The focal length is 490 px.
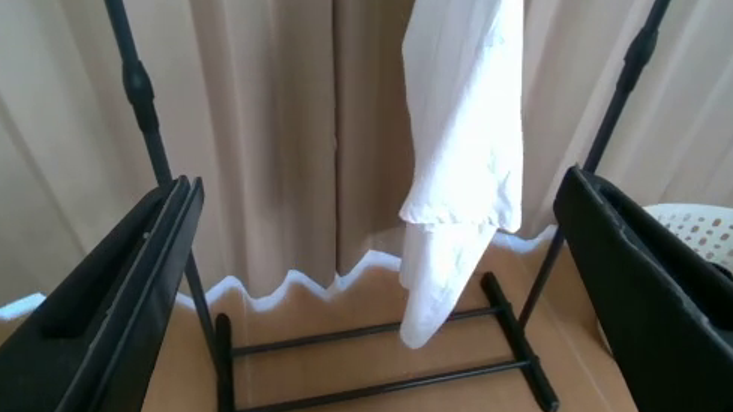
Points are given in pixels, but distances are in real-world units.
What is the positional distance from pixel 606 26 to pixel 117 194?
1167 mm

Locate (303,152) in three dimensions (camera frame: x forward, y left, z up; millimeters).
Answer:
(1109, 144, 122)

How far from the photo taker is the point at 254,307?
1.374 m

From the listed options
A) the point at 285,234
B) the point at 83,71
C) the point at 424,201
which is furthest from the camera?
the point at 285,234

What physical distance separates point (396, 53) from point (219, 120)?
40.0 cm

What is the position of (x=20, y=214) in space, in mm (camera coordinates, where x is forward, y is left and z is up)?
(1120, 827, -21)

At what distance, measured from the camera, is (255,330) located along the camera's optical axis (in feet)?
4.326

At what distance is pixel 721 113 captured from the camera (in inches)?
52.93

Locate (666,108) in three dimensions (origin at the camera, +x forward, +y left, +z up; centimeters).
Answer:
(128.3, -76.3, 24.9)

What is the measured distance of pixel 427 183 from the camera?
1.947ft

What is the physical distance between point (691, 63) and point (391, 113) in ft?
2.395

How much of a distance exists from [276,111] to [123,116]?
12.56 inches

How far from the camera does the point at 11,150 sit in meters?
1.002

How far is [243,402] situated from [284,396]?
9.8 centimetres

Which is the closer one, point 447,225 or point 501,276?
point 447,225

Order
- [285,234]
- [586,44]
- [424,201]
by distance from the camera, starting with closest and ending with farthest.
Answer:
[424,201] < [586,44] < [285,234]

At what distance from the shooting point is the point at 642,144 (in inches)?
53.37

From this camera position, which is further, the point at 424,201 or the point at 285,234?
the point at 285,234

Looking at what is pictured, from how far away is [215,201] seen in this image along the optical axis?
3.881 feet

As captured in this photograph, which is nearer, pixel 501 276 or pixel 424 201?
pixel 424 201

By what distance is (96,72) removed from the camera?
3.054 ft

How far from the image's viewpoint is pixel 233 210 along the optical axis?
120.2 centimetres

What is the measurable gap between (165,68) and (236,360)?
2.429 ft
